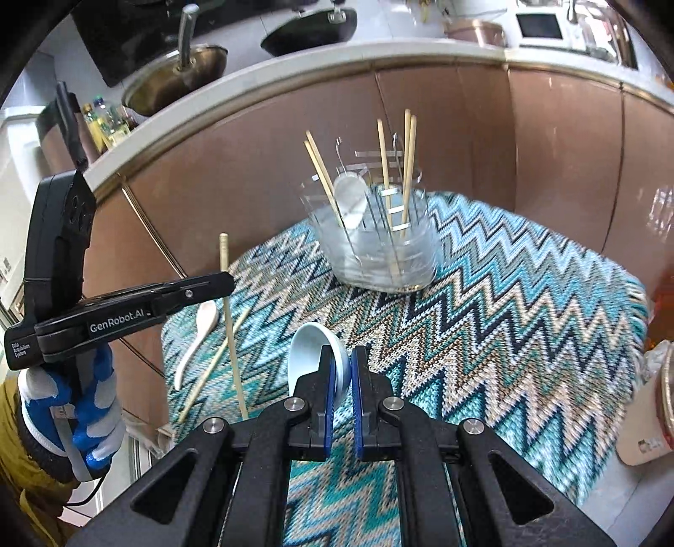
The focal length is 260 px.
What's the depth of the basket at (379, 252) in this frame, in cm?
The basket at (379, 252) sits about 26.7 cm away.
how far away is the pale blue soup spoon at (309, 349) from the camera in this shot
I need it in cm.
13.6 cm or so.
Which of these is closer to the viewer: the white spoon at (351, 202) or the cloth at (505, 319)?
The cloth is nearer.
